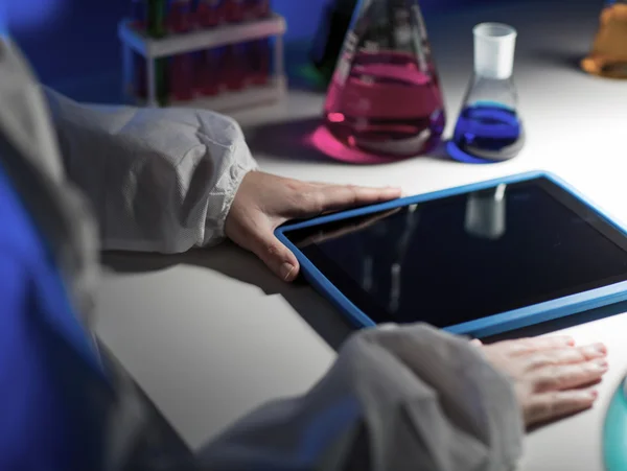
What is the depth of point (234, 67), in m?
1.122
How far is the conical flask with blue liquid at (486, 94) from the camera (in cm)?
102.5
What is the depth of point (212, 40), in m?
1.091
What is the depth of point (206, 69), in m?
1.106
